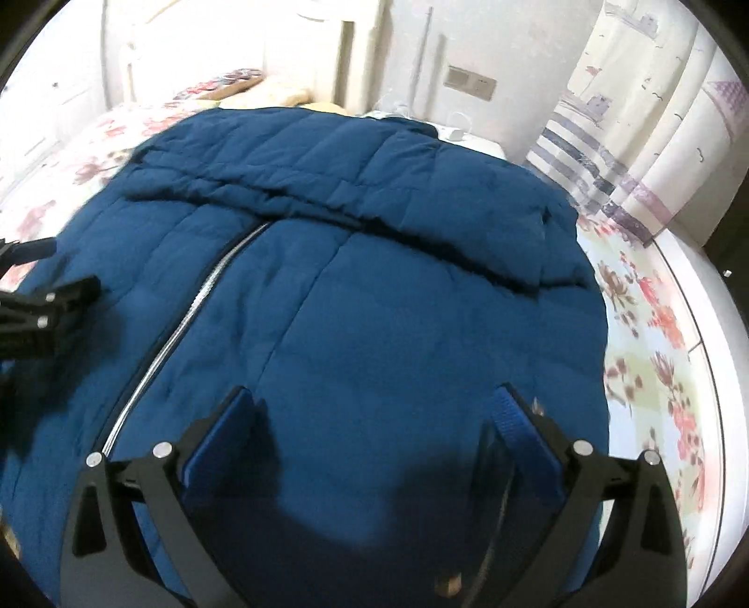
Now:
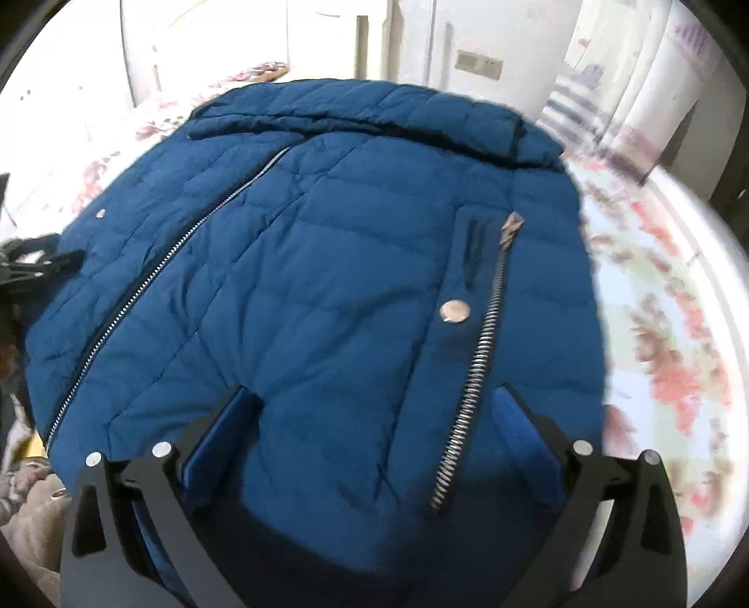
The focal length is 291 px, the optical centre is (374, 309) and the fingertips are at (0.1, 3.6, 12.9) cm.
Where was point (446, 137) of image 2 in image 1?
[457, 251]
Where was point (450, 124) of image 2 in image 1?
[464, 232]
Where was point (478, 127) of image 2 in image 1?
[503, 240]
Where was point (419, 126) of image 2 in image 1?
[420, 231]
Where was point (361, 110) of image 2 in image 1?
[334, 188]
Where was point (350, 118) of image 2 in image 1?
[318, 202]
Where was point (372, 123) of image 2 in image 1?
[350, 215]
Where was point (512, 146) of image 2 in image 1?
[542, 266]
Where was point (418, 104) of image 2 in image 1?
[418, 186]
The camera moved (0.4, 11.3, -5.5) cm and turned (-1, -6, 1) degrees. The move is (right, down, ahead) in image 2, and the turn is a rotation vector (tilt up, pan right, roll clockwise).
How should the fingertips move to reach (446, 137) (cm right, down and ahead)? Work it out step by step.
Same point in image 1: (457, 251)
Lens distortion: too large to triangulate
Depth ≈ 22.1 cm
Right of the camera ≈ 6.5 cm
Down from the camera ≈ -15.4 cm
From the fingertips = (right, down, depth) − fingertips = (6.5, -15.4, 22.1) − (0.1, 3.6, 12.9) = (6.4, -19.0, 9.2) cm
Would closing now pinch that exact spot? no
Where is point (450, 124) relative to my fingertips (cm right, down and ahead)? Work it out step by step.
Same point in image 1: (464, 232)
Lens distortion: too large to triangulate
Depth ≈ 22.0 cm
Right of the camera ≈ 7.0 cm
Down from the camera ≈ -16.9 cm
From the fingertips = (right, down, depth) − fingertips = (7.0, -16.9, 22.0) − (0.1, 3.6, 12.9) = (6.9, -20.5, 9.1) cm
Would closing now pinch that exact spot? no
